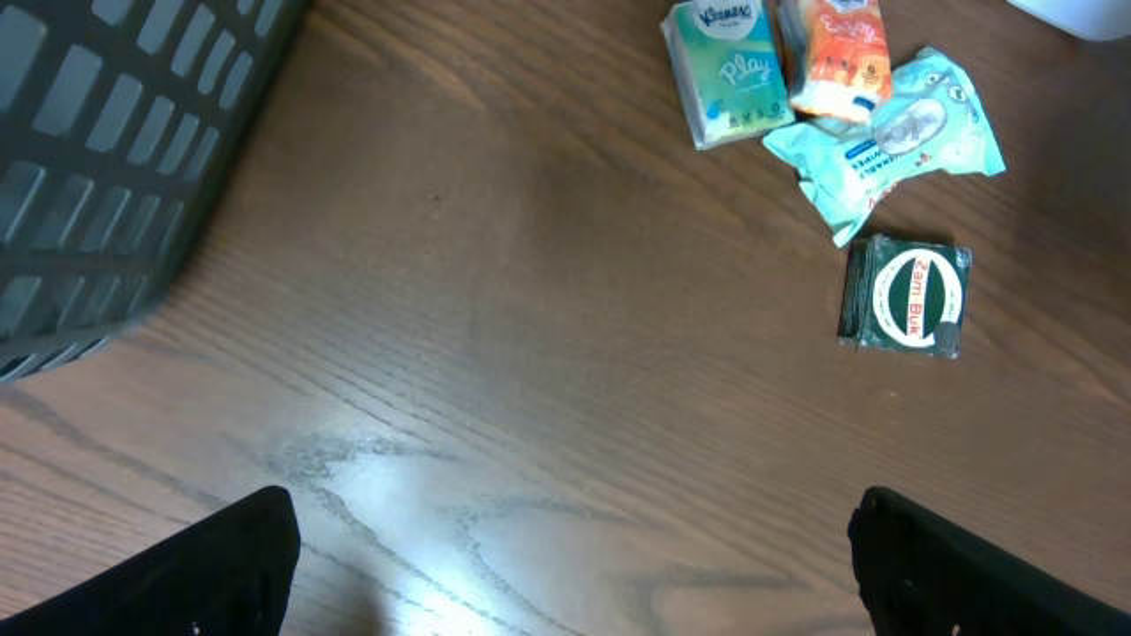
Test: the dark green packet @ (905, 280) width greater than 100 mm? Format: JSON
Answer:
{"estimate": false}
